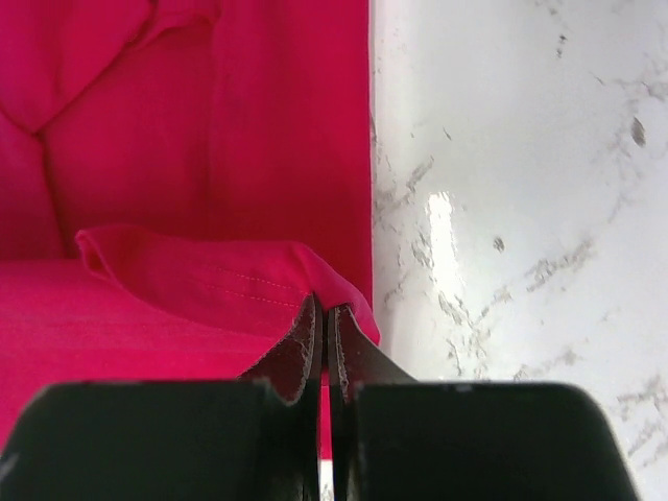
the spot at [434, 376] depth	23.5 centimeters.
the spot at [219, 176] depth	20.8 centimeters.
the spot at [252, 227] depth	21.1 centimeters.
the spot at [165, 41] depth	19.8 centimeters.
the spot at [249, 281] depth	17.5 centimeters.
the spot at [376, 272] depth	22.2 centimeters.
